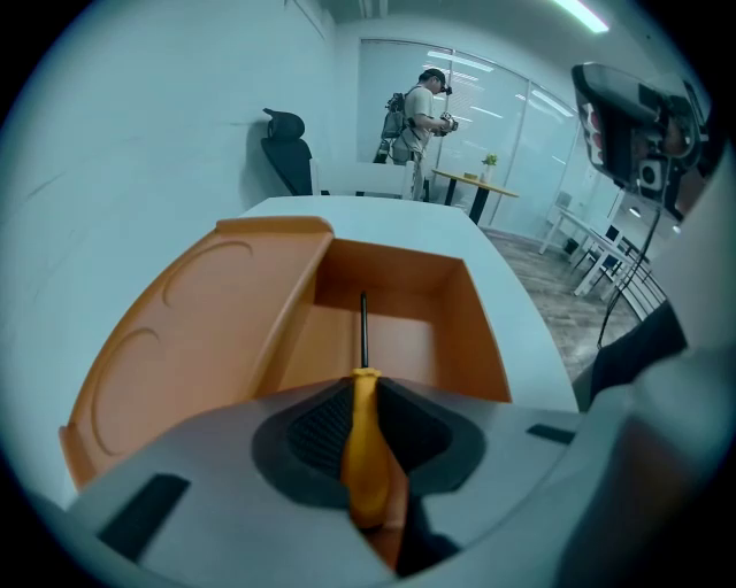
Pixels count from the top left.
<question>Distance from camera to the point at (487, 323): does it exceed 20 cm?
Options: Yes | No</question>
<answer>No</answer>
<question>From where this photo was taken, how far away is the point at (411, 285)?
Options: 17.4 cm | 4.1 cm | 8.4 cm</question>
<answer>17.4 cm</answer>
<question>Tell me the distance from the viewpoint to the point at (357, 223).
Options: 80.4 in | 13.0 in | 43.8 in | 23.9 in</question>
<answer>13.0 in</answer>
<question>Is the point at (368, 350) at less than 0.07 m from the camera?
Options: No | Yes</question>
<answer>No</answer>
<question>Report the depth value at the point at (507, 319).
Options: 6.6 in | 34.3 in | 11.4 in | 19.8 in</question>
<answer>6.6 in</answer>
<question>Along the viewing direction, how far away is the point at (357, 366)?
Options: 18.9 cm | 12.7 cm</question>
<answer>12.7 cm</answer>
